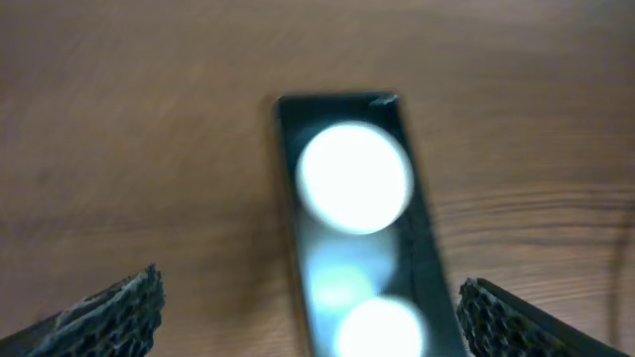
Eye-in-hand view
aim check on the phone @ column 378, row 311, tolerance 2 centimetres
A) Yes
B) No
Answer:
B)
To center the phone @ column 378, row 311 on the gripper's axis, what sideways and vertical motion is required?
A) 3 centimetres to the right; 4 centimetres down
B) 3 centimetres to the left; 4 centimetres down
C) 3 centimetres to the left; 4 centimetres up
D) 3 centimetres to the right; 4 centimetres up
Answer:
A)
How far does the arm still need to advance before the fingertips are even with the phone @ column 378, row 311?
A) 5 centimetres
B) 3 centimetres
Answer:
B)
